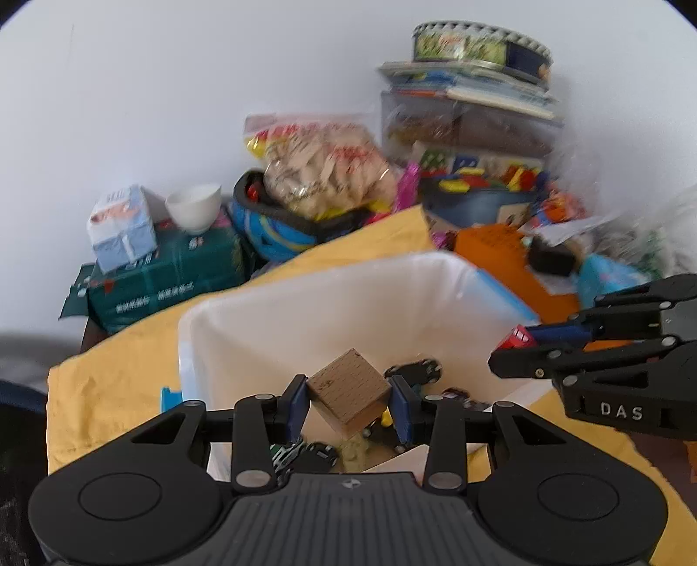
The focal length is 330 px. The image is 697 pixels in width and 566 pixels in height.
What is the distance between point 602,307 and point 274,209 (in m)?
0.442

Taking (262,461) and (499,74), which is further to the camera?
(499,74)

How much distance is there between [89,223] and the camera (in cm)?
34.1

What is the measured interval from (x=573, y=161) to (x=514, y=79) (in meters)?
0.240

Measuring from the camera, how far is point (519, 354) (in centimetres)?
16.1

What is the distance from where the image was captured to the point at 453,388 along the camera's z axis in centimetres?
34.3

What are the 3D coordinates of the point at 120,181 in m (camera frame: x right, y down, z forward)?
(-0.418, -0.236, 0.454)

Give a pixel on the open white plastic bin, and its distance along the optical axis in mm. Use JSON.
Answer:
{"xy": [270, 314], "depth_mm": 275}

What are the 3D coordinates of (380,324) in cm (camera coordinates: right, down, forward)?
(3.3, 1.5, 34.4)

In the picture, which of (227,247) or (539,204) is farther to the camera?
(539,204)

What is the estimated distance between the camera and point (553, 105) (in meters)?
0.386

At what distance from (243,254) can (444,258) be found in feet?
1.001

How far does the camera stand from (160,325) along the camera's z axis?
1.234 ft

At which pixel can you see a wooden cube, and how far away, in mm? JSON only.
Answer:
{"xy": [349, 399], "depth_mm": 136}

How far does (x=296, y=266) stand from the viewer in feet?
1.533

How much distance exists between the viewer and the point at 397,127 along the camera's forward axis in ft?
1.887

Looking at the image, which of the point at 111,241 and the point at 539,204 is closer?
the point at 111,241

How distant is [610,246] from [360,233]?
0.371 m

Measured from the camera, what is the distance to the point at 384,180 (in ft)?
1.670
